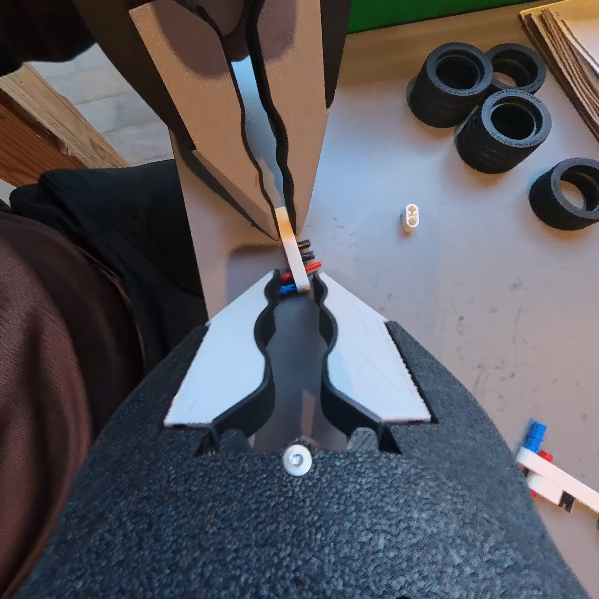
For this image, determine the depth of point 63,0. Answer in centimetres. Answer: 15.4 cm
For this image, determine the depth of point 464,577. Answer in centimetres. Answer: 3.8 cm
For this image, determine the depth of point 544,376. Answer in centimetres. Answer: 14.3 cm
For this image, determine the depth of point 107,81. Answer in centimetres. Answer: 100.9 cm
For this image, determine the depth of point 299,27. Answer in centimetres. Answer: 9.2 cm
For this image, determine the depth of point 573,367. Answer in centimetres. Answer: 14.4 cm
